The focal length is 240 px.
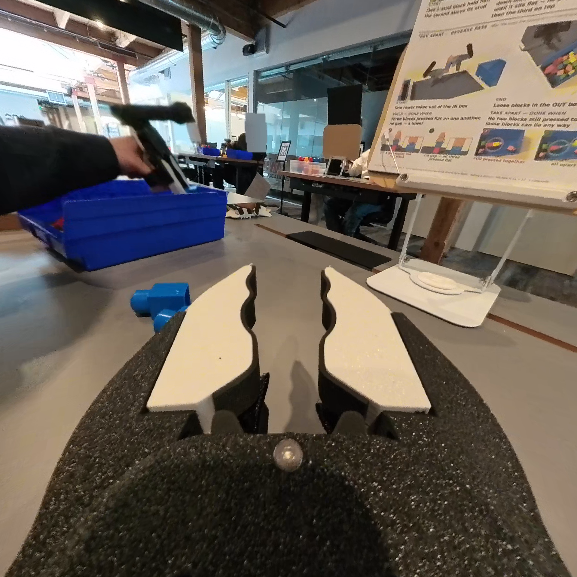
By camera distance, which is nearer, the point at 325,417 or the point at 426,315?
the point at 325,417

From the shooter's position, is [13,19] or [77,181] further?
[13,19]

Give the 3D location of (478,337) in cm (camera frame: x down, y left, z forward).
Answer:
(6.1, -23.7, 30.2)

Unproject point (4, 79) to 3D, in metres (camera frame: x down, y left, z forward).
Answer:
(-3.971, 5.398, 4.599)

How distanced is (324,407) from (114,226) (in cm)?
38.1

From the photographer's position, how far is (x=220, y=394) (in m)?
0.064

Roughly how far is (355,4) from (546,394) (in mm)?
5196

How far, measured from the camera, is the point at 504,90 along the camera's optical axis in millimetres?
318

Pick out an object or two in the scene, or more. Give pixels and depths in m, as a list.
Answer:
- grey table (78,343): 0.233 m
- white stand (437,290): 0.395 m

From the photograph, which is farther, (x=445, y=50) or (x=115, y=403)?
(x=445, y=50)

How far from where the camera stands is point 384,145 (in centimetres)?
40.3

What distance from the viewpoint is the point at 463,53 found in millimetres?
339

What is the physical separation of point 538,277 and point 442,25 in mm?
3216

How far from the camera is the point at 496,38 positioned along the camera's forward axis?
319 mm

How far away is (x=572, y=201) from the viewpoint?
282mm

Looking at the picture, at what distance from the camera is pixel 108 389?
0.065 m

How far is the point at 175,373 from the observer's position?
6.9cm

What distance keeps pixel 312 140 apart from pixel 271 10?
86.52 inches
